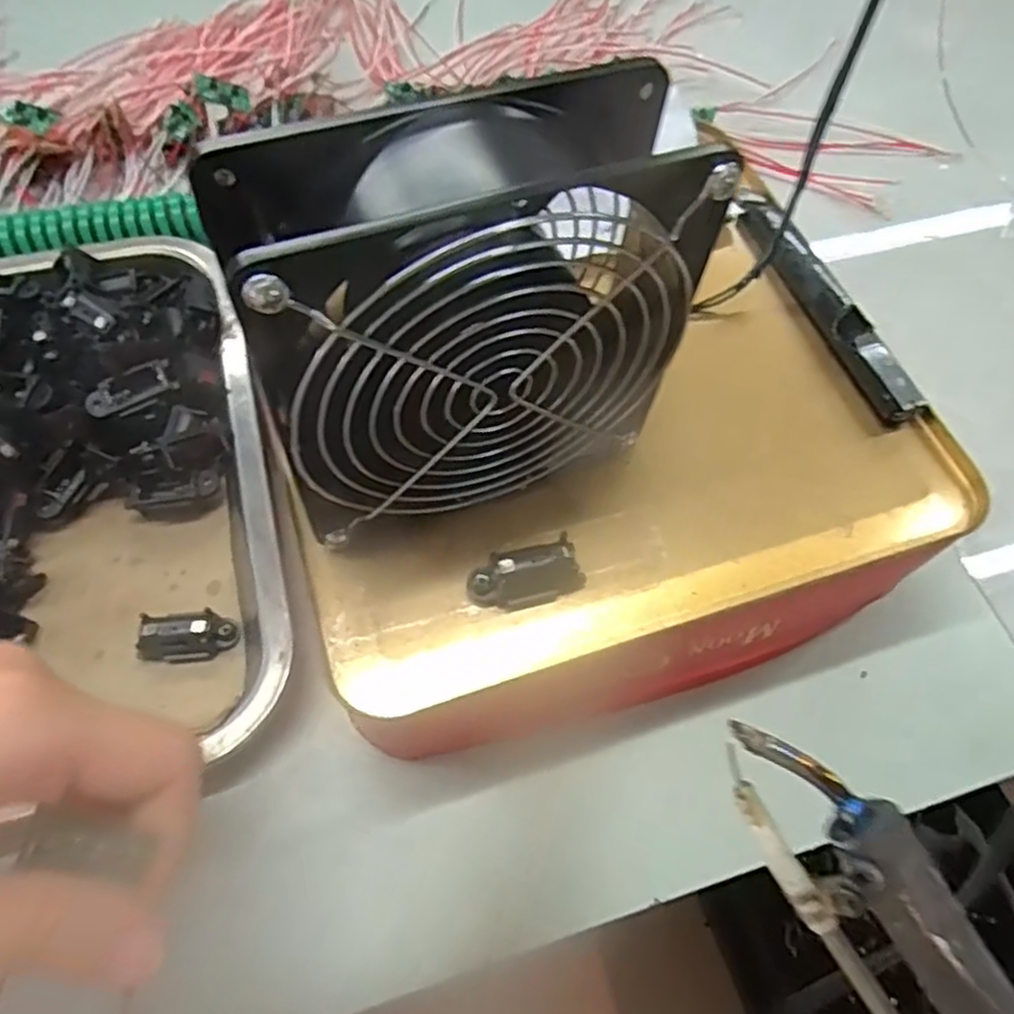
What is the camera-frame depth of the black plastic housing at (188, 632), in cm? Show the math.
Edge pixels: (135, 643), (241, 633)
Actual size across the line of sight ≈ 4.1 cm
Apparent size = √((241 - 135)² + (643 - 633)²) = 106 px
Focal length ≈ 730 px
Distance = focal length · actual size / apparent size = 730 · 4.1 / 106 = 28.2 cm
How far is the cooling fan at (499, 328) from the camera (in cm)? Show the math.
Edge pixels: (232, 301), (741, 159)
Actual size across the line of sight ≈ 15.2 cm
Apparent size = √((741 - 232)² + (301 - 159)²) = 528 px
Distance = focal length · actual size / apparent size = 730 · 15.2 / 528 = 21.0 cm
